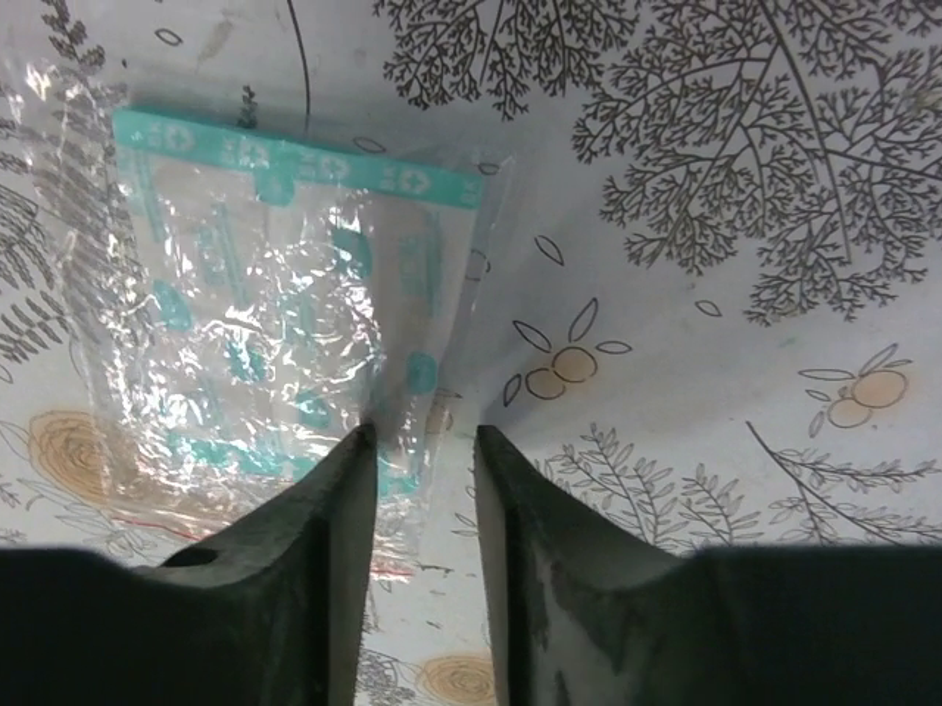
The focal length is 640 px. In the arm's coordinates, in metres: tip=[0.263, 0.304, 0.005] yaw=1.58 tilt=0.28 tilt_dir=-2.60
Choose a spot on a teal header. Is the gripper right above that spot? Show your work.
Teal header: at (228, 147)
Going straight down, the gripper lands at: (425, 438)
Error right in the image ≈ -0.033 m
Error up in the image ≈ 0.067 m
Image right, in the arm's axes = (cos(yaw), sin(yaw)) = (cos(1.58), sin(1.58)) = (-0.009, 1.000)
Image up, in the arm's axes = (-sin(yaw), cos(yaw)) = (-1.000, -0.009)
Move = error right · image right + error up · image up = -0.033 · (-0.009, 1.000) + 0.067 · (-1.000, -0.009) = (-0.067, -0.034) m
Target = tip + move = (0.263, 0.304) + (-0.067, -0.034) = (0.196, 0.270) m
Length of the move = √((-0.067)² + (-0.034)²) = 0.075 m
Lined up (within 0.02 m)? 0.075 ≥ 0.02, so no
